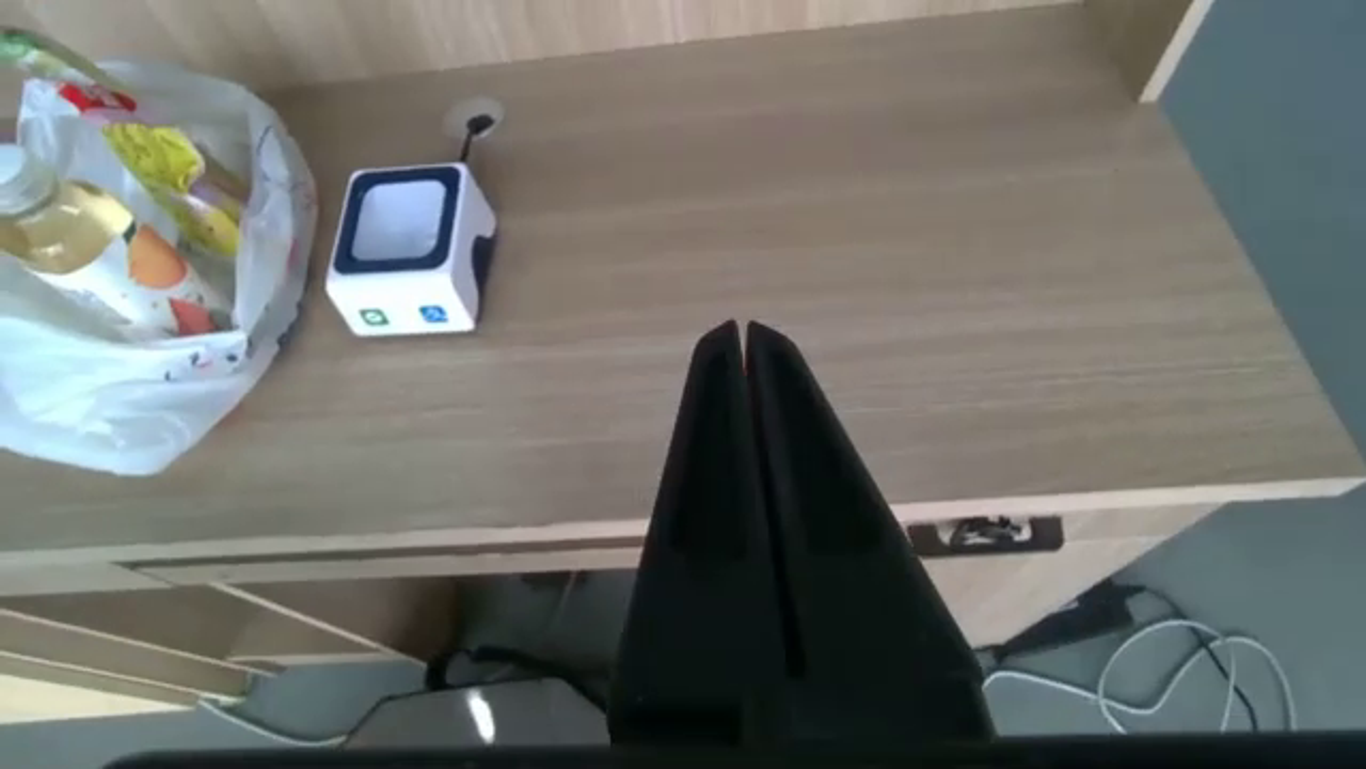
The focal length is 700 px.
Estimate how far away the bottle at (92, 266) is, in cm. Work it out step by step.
Real size ≈ 6.3 cm
Opposite edges: (72, 297), (130, 213)
Size in pixels = √((130 - 72)² + (297 - 213)²) = 102 px
Depth = focal length × real size / size in pixels = 700 × 6.3 / 102 = 43.2 cm
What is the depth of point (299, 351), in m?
0.504
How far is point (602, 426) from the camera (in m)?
0.449
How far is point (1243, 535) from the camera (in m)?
1.068
